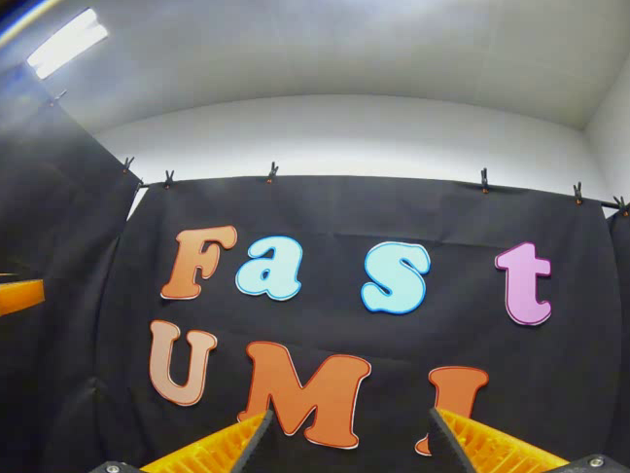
What depth does the camera see the point at <483, 273> at (centimeters)? Return JSON.
=> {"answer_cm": 81.1}
Quick one: the point at <192, 151> or the point at <328, 415>, which is farther out from the camera? Return JSON.
=> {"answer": "point at <192, 151>"}
From this vantage point, how far off is the point at <381, 136> (centimeters)? Return JSON.
=> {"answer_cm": 221.7}
Need depth of the point at <384, 162> from the camera. I need it in centimeters. Return JSON.
=> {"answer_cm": 208.0}
What distance is the point at <547, 238> from the camera at (centimeters)? Return JSON.
=> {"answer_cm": 82.9}
how about the point at <154, 223>, is it farther than 300 cm from the camera
Return JSON.
=> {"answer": false}
Between the point at <483, 273> and the point at <547, 238>, what's the distance (centimeters)? Return JSON.
=> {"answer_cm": 29.0}
